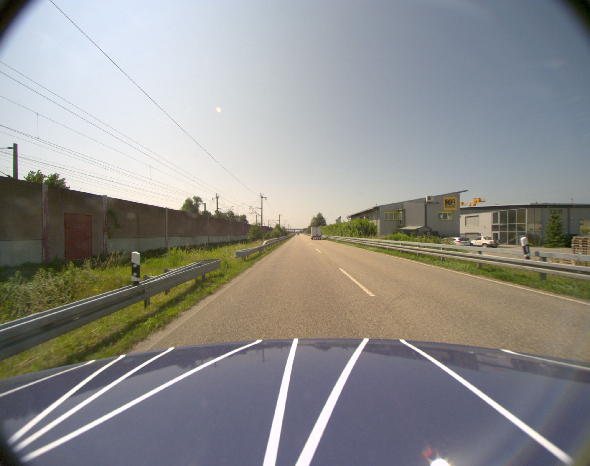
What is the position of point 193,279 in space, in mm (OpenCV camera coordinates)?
(-2914, 1252, 5862)

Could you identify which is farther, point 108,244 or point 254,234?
point 254,234

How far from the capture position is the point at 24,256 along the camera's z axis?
7.62m

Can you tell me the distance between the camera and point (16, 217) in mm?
7397

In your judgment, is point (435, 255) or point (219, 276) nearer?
point (219, 276)

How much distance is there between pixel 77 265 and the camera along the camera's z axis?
895cm

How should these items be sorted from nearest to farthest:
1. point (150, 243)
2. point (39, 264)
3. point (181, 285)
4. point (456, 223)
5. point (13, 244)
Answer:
point (181, 285) → point (13, 244) → point (39, 264) → point (150, 243) → point (456, 223)

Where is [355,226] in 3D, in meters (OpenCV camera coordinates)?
(7.45, -1.16, 26.08)

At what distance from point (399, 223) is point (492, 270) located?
84.6 feet

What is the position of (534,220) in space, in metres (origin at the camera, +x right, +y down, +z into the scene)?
(36.98, -2.26, 32.13)

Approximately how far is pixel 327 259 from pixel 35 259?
12809 mm

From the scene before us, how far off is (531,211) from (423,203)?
19.4 meters

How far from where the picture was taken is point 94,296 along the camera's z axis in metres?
5.38

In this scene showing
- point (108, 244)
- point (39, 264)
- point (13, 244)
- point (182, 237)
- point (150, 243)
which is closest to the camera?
point (13, 244)

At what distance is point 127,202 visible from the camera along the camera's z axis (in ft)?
39.5

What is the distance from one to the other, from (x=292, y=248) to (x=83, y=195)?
1643cm

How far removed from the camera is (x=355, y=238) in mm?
24899

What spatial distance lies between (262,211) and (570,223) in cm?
5832

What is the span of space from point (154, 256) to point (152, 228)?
6.53 feet

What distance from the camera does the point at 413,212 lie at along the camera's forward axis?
30636 millimetres

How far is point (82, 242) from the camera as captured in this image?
9675 mm

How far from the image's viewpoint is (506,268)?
643cm

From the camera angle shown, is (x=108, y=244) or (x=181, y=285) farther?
(x=108, y=244)
